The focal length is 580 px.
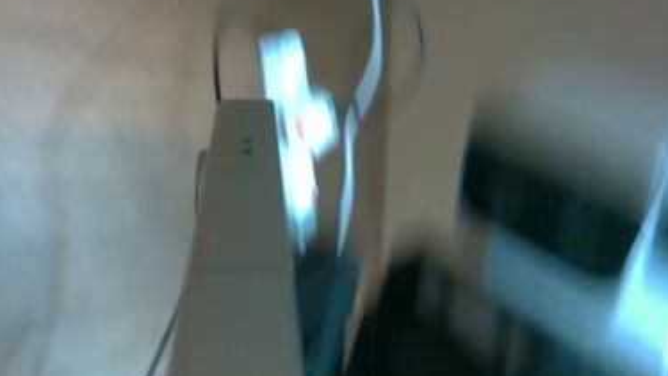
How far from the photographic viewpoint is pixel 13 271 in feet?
1.005

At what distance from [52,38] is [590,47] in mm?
769

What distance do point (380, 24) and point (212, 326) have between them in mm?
872

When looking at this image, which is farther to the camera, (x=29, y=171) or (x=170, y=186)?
(x=170, y=186)

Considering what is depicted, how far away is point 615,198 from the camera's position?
127 mm

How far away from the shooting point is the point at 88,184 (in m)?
0.357

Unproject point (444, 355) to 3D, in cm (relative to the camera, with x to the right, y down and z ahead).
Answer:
(3.1, 4.9, 17.6)

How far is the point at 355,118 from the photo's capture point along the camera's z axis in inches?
32.31

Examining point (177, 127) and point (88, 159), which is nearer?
point (88, 159)

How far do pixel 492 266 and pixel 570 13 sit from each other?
82.4 cm

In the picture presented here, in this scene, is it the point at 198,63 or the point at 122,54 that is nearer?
the point at 122,54

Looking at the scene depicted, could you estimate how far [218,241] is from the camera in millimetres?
86

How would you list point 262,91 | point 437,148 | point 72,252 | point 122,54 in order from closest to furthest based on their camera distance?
point 72,252 → point 122,54 → point 262,91 → point 437,148

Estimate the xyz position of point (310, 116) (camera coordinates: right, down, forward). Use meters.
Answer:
(-0.024, -0.069, 0.564)

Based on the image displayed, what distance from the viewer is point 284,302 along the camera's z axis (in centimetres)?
7.8

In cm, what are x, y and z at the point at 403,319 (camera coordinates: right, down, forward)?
(2.1, 4.1, 18.3)

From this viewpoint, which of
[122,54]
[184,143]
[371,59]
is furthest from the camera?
[371,59]

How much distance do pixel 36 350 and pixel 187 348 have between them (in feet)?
1.022

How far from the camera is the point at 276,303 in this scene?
78 mm

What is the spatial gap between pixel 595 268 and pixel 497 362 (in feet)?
0.146

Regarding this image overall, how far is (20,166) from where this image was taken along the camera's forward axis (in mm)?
307

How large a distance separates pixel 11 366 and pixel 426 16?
31.59 inches

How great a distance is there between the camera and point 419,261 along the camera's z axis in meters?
0.183
